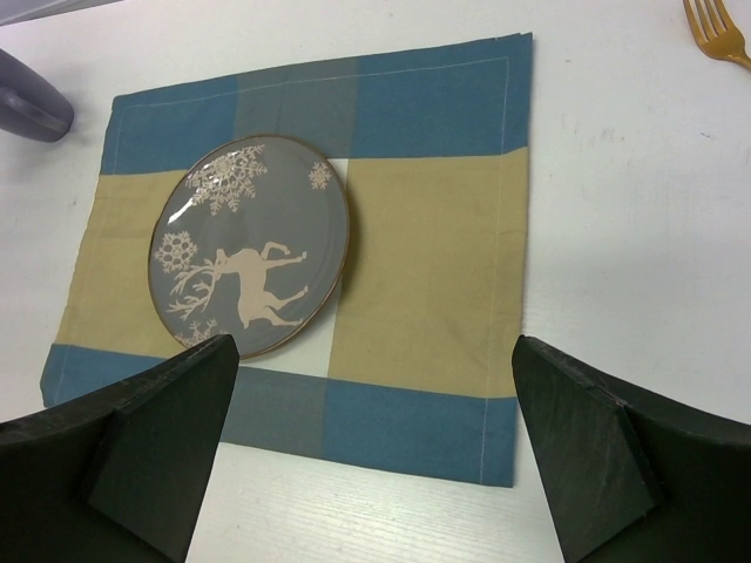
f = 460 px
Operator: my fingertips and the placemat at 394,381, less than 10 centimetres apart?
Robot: No
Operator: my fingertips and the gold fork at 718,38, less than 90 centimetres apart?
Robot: Yes
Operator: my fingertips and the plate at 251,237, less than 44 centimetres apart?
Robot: Yes
